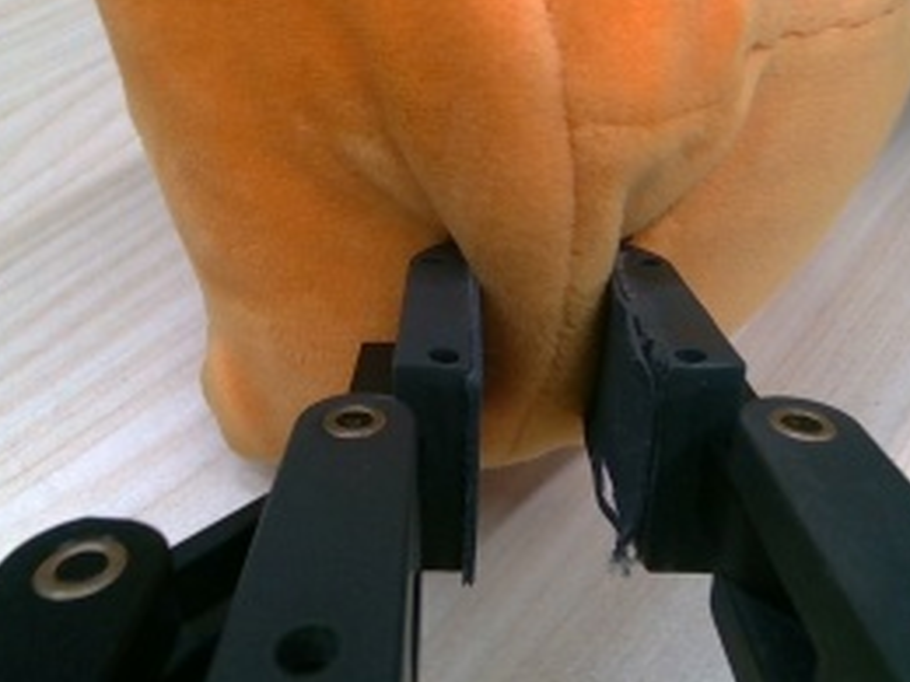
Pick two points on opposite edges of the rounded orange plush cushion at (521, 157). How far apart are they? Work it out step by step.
Actual span ≈ 10.5 cm
Opposite edges: (152, 157), (869, 157)
Span in the image = 869 − 152 = 717 px
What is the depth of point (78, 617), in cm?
5.2
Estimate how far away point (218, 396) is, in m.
0.12
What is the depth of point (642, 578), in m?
0.13
